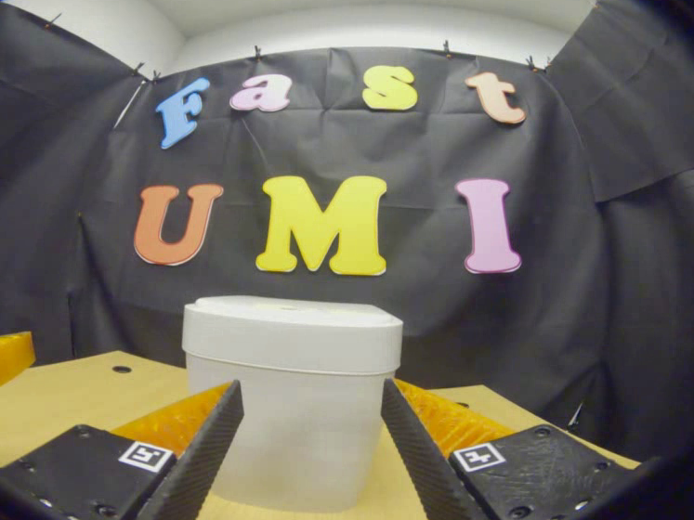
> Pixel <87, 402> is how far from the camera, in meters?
0.358 m
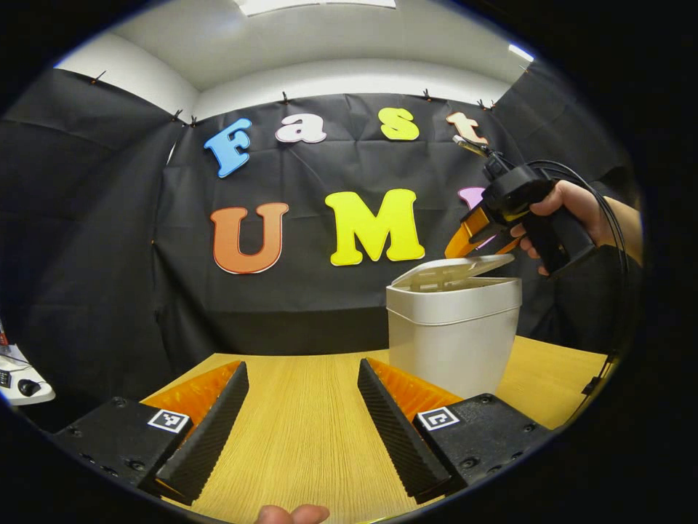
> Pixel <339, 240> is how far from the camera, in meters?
0.806 m
